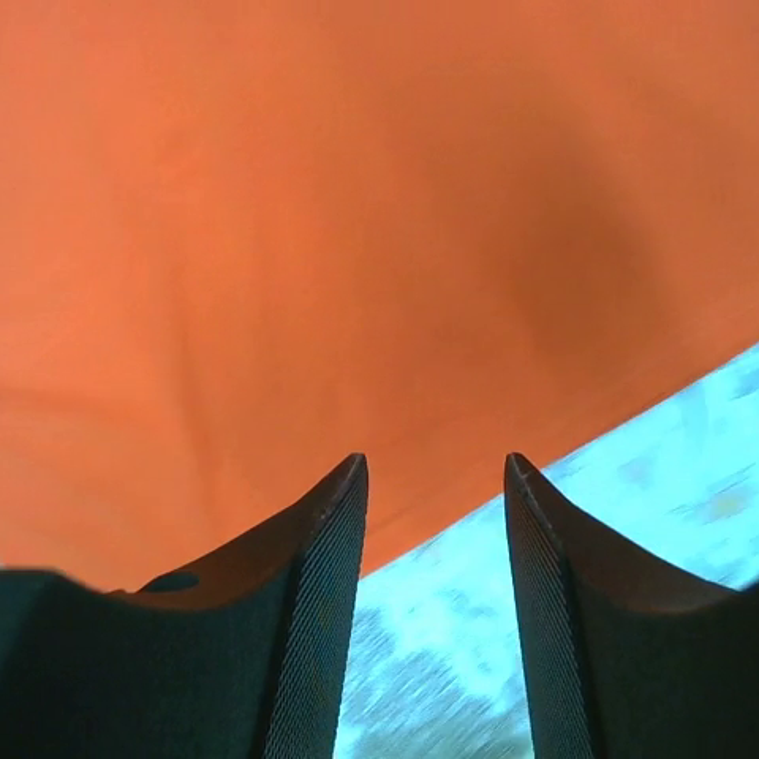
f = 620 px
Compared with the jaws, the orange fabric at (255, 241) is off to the left.
